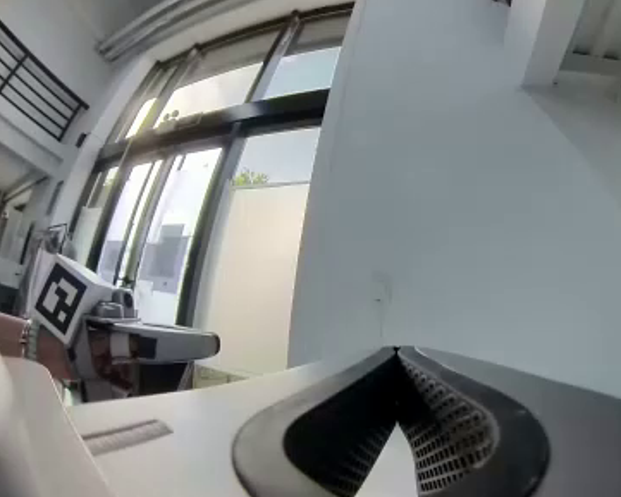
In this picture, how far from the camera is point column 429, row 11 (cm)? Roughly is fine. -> 151
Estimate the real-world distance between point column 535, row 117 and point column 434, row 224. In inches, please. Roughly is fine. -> 34
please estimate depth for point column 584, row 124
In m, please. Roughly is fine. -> 0.77
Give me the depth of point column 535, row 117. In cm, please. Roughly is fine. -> 91
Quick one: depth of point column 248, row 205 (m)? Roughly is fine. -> 1.99
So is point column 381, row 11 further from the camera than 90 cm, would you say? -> yes
